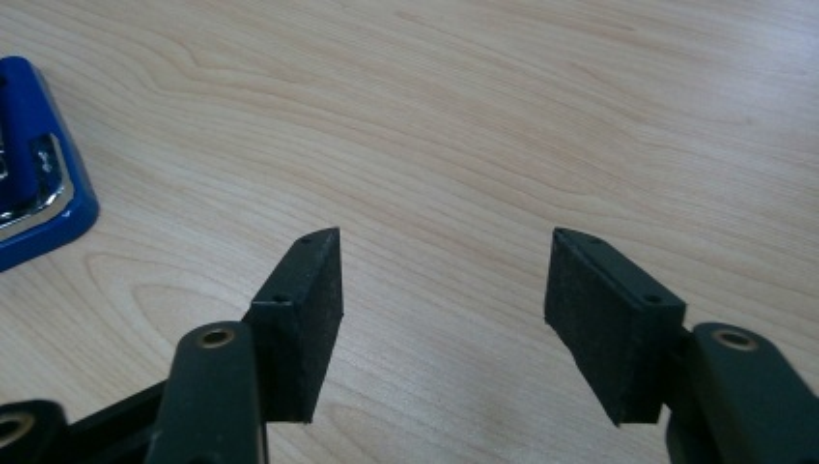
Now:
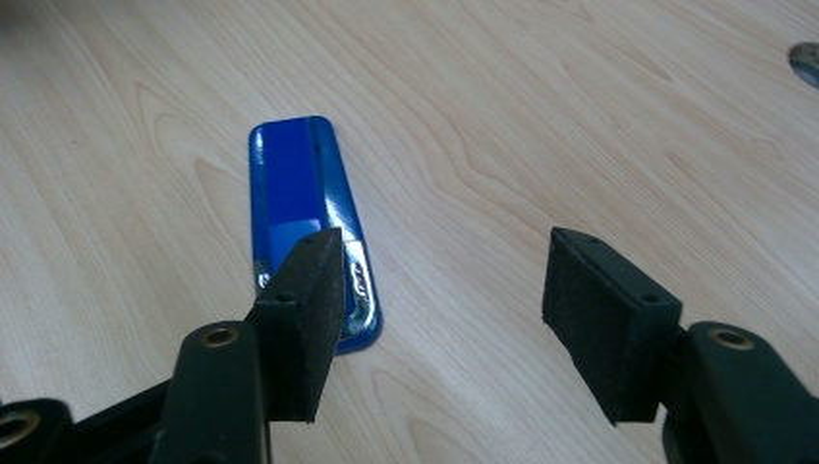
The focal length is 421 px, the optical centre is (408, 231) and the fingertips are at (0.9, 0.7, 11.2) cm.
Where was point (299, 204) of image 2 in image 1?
out of view
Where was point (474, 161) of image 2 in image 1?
[201, 61]
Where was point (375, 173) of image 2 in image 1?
[90, 94]
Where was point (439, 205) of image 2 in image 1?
[164, 101]
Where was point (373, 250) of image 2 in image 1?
[86, 153]
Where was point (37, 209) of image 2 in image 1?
out of view
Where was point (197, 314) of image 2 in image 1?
out of view
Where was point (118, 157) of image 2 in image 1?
out of view
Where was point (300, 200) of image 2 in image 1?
out of view
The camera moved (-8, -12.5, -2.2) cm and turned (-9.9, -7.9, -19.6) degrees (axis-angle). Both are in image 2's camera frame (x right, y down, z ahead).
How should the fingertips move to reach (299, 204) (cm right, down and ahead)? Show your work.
Match in image 1: out of view, so can't triangulate
Depth ≈ 21.3 cm
Right of the camera = (x − centre x) × depth / focal length = (299 − 408) × 21.3 / 421 = -5.5 cm
Down from the camera = (y − centre y) × depth / focal length = (204 − 231) × 21.3 / 421 = -1.4 cm
From the fingertips = (right, down, depth) − fingertips = (-5.5, -1.4, 21.3) − (0.9, 0.7, 11.2) = (-6.4, -2.1, 10.1) cm
Would closing now pinch that exact spot? no
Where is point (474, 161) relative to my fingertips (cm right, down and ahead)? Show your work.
Match in image 1: (201, 61)
Lens distortion: small
Without the rotation = (201, 61) rotated by (9.9, 7.9, 19.6) degrees = (335, -74)
Disparity in y = -74 − 161 = -235 px
Pixels from centre = -74 − 231 = -305 px
Depth = (focal length × move down − pixels from centre × move ahead) / disparity = (421 × (-12.5) − (-305) × (-2.2)) / (-235) = (-5262.5 − 671) / (-235) = -5933.5 / (-235) = 25.2 cm
Right of the camera = (x − centre x) × depth / focal length = (474 − 408) × 25.2 / 421 = 4.0 cm
Down from the camera = (y − centre y) × depth / focal length = (161 − 231) × 25.2 / 421 = -4.2 cm
From the fingertips = (right, down, depth) − fingertips = (4.0, -4.2, 25.2) − (0.9, 0.7, 11.2) = (3.1, -4.9, 14.0) cm
Would closing now pinch that exact spot? no
